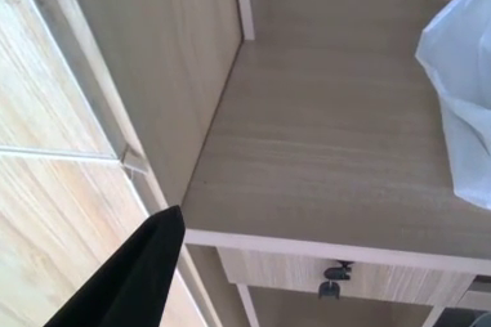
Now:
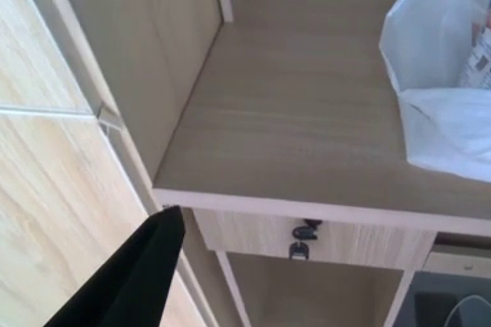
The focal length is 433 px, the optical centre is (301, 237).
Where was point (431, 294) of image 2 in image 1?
[450, 315]
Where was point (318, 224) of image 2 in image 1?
[351, 265]
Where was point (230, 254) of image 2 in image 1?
[251, 287]
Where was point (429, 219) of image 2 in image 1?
[473, 263]
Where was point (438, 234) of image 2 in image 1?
[478, 276]
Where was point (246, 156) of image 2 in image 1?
[275, 191]
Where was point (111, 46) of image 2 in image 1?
[137, 85]
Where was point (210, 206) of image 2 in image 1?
[236, 245]
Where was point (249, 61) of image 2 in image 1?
[273, 83]
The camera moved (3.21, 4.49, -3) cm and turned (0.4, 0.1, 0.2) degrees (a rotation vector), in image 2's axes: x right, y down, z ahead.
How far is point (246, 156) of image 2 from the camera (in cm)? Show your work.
In image 1: (275, 191)
Lens distortion: small
Without the rotation = (275, 191) rotated by (-0.4, -0.1, -0.2) degrees = (274, 194)
Disparity in y = 194 - 156 = 38 px
Pixels from centre = 194 - 237 = -43 px
Depth = (focal length * move down - pixels from centre * move ahead) / disparity = (433 * 4.49 - (-43) * (-3)) / 38 = (1944.17 - 129) / 38 = 1815.17 / 38 = 47.8 cm
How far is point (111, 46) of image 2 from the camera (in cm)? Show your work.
In image 1: (137, 85)
Lens distortion: small
Without the rotation = (137, 85) rotated by (-0.4, -0.1, -0.2) degrees = (136, 89)
Disparity in y = 89 - 46 = 43 px
Pixels from centre = 89 - 237 = -148 px
Depth = (focal length * move down - pixels from centre * move ahead) / disparity = (433 * 4.49 - (-148) * (-3)) / 43 = (1944.17 - 444) / 43 = 1500.17 / 43 = 34.9 cm
